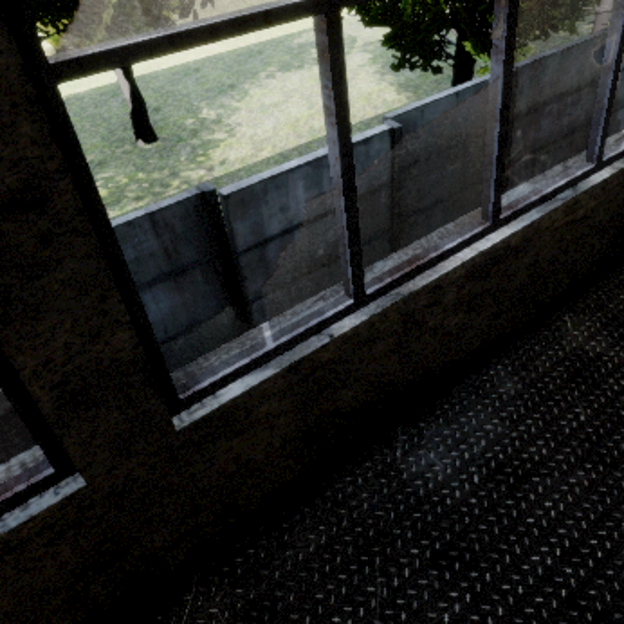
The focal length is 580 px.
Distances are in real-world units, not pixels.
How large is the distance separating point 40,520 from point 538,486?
2.21 m

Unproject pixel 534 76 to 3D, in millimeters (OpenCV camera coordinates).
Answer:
(4007, -4237, 9801)

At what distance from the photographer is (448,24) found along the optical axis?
39.2 feet

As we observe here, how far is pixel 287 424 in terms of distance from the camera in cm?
266

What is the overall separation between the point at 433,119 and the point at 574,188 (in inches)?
242

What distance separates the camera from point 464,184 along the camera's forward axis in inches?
399

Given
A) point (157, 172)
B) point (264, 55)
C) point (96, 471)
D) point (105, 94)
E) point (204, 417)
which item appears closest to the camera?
point (96, 471)

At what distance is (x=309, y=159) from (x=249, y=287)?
1.99 metres

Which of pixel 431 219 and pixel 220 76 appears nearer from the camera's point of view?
pixel 431 219

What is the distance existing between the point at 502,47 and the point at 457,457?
2035 mm

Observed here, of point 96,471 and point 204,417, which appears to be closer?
point 96,471

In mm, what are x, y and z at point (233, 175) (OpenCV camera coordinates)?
(-2097, -3779, 15786)

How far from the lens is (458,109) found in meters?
9.11

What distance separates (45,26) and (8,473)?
15.2 metres

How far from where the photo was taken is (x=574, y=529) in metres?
2.69

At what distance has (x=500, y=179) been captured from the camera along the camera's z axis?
9.21ft

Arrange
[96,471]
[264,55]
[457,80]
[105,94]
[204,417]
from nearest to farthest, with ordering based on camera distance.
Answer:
[96,471], [204,417], [457,80], [105,94], [264,55]

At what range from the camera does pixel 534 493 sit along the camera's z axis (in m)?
2.85

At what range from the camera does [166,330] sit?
801 cm

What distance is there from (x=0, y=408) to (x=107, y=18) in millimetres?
10885

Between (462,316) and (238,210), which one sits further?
(238,210)

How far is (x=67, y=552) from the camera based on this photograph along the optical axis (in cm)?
226

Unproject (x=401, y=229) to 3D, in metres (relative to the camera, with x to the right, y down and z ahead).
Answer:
(1.56, -1.44, 9.75)
